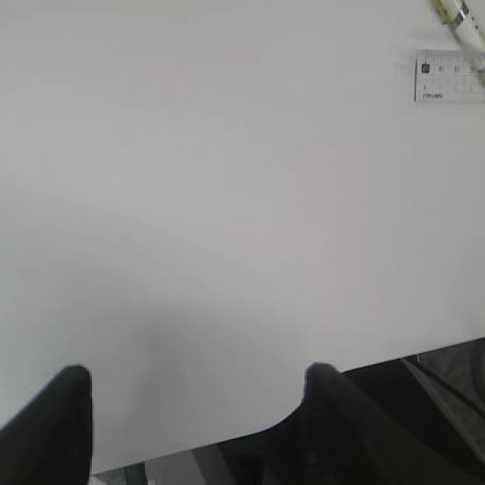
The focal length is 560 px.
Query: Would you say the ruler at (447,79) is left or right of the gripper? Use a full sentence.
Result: Relative to the gripper, the ruler at (447,79) is on the right.
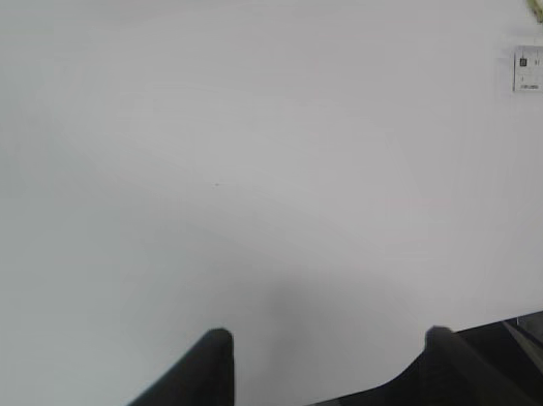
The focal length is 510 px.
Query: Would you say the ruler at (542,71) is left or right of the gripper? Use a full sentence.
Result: Relative to the gripper, the ruler at (542,71) is on the right.
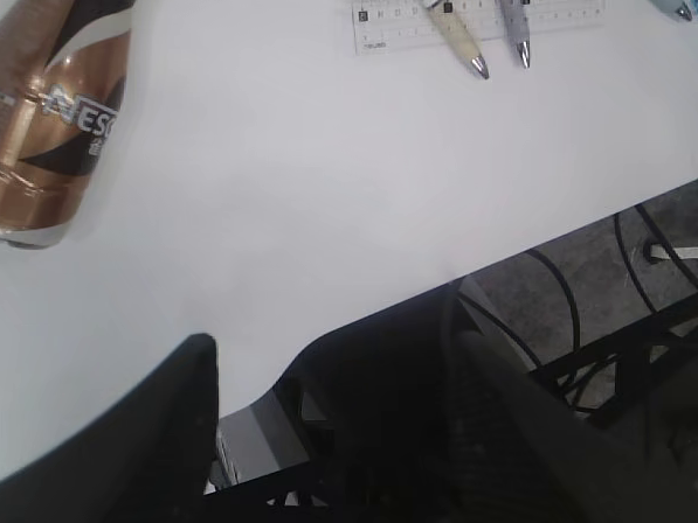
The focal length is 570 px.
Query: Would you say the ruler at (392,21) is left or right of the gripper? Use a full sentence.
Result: Relative to the gripper, the ruler at (392,21) is on the right.
